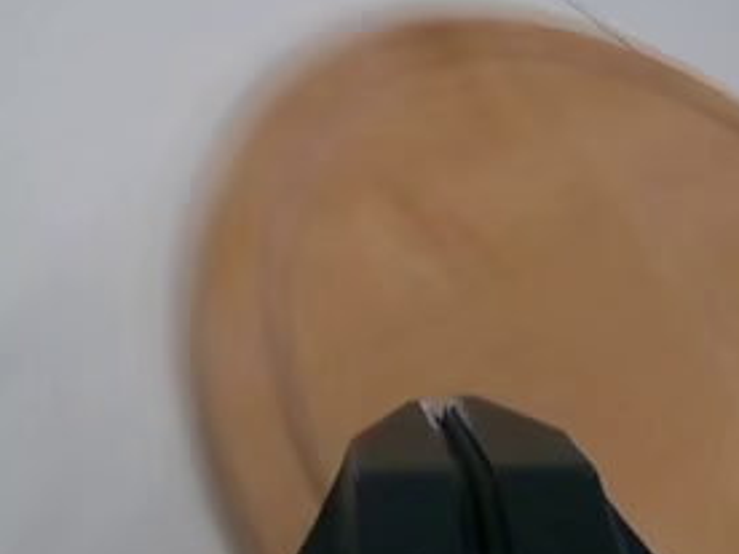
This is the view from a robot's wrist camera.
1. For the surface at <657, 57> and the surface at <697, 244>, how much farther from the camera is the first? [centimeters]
About 4.3 cm.
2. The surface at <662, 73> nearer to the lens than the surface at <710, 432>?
No.
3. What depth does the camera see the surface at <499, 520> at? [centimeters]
About 7.0 cm.
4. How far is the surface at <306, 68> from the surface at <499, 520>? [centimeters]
About 17.4 cm.
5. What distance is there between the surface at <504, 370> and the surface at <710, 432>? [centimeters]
About 4.7 cm.
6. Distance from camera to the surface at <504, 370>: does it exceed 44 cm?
No.
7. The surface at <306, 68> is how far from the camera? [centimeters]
About 23.1 cm.
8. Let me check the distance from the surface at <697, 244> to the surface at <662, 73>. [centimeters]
About 5.6 cm.
